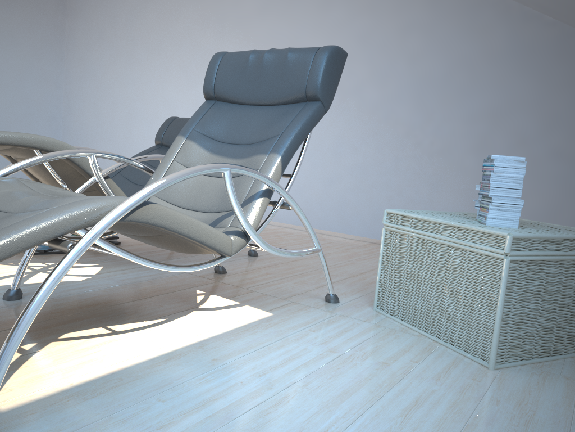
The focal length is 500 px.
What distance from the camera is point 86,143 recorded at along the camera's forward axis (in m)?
7.09

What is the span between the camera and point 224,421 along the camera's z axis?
1.32 m

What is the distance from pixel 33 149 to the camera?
2.20 meters

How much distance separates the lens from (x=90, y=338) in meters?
1.80

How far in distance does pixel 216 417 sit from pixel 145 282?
142cm

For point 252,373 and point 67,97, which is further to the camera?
point 67,97

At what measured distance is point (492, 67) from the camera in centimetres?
410

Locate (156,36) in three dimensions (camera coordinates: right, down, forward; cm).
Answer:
(-164, -225, 623)

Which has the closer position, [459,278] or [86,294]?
[459,278]

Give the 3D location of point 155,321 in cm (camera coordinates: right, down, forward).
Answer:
(-54, 43, 204)

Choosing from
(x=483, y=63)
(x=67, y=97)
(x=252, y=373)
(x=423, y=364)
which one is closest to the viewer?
(x=252, y=373)

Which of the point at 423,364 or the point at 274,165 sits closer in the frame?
the point at 423,364

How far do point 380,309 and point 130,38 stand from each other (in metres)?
5.50

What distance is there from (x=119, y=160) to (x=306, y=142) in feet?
2.79

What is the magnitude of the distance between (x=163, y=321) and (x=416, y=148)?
3123 mm

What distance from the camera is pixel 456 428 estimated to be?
1.39 m

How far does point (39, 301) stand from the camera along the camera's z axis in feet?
3.96

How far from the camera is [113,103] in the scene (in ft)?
22.1

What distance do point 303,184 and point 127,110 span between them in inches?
114

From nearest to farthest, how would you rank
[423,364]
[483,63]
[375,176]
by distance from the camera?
1. [423,364]
2. [483,63]
3. [375,176]

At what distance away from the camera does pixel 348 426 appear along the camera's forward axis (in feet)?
4.43

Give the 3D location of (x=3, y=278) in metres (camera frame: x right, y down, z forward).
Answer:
(-1.40, 0.31, 2.46)

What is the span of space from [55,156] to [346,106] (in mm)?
3313
